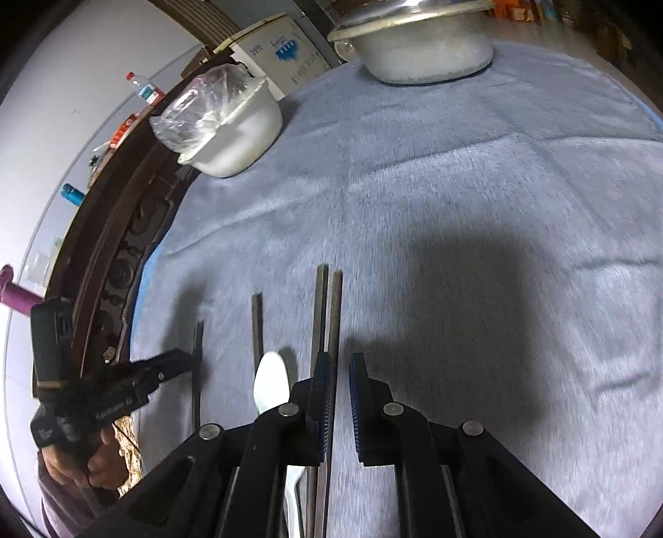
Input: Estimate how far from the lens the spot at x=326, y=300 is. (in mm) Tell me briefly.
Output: The range from the camera to the spot at x=326, y=300 is 169 millimetres.
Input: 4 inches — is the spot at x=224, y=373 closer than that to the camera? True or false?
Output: False
